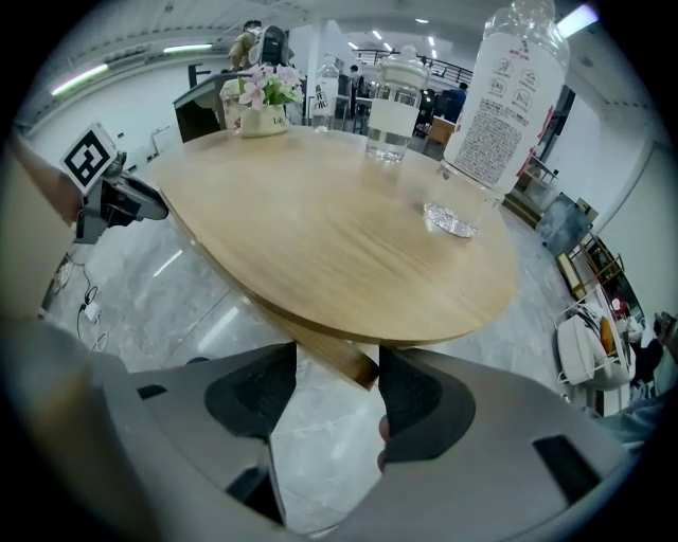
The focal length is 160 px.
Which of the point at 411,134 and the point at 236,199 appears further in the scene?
the point at 411,134

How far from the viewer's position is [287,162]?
0.182 meters

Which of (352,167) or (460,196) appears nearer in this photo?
(460,196)

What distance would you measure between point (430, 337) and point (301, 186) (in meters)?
0.155

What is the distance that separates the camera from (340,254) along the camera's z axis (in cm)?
9.1

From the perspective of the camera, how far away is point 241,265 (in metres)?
0.079

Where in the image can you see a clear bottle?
(502, 95)

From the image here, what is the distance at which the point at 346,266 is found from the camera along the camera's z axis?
3.41 inches

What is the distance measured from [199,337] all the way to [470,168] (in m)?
0.716

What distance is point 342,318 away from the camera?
69mm

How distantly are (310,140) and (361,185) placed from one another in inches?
9.42

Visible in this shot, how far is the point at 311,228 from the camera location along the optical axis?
0.338ft

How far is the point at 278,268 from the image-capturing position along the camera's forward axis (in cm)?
8.1

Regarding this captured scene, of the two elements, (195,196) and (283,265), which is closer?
(283,265)

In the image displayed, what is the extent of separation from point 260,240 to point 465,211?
152 millimetres

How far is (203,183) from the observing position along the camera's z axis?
0.138 meters

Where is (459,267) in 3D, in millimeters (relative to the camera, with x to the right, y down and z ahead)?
(84, 0, 97)

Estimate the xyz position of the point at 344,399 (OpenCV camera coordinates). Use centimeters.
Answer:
(1.7, 37.6, 37.8)
